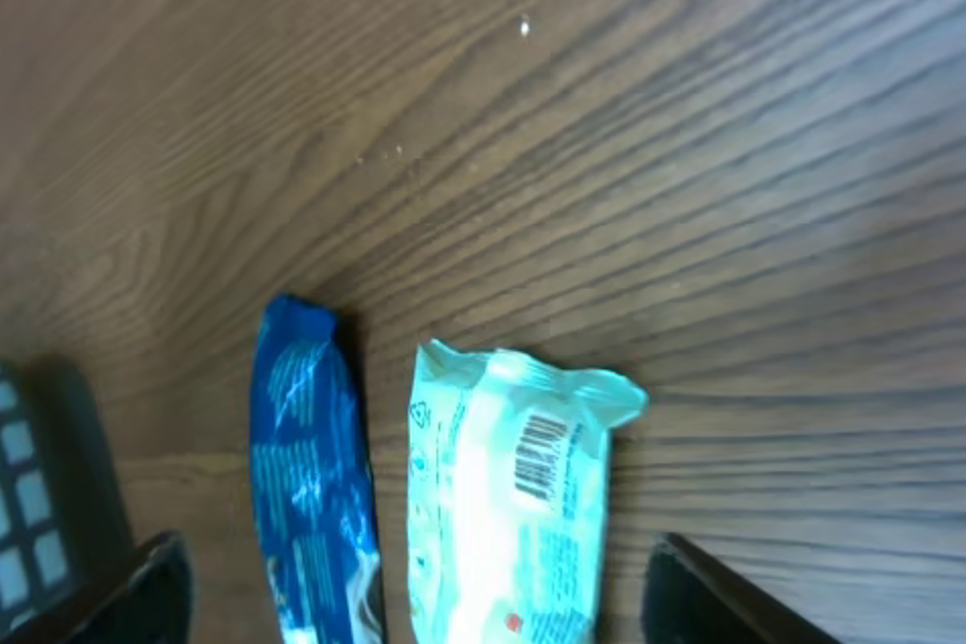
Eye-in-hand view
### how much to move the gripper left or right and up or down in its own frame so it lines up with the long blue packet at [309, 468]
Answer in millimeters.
left 42 mm; down 87 mm

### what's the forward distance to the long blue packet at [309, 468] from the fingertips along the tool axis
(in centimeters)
~14.0 cm

